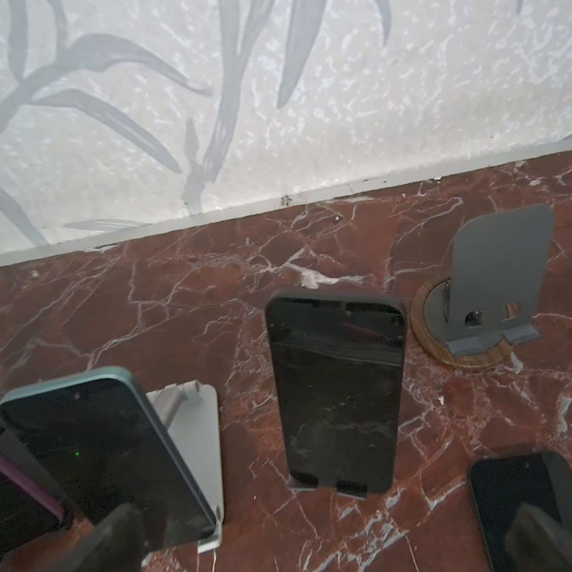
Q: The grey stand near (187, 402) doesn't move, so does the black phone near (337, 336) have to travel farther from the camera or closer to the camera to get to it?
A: Farther
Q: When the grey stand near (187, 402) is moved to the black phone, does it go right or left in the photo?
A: Right
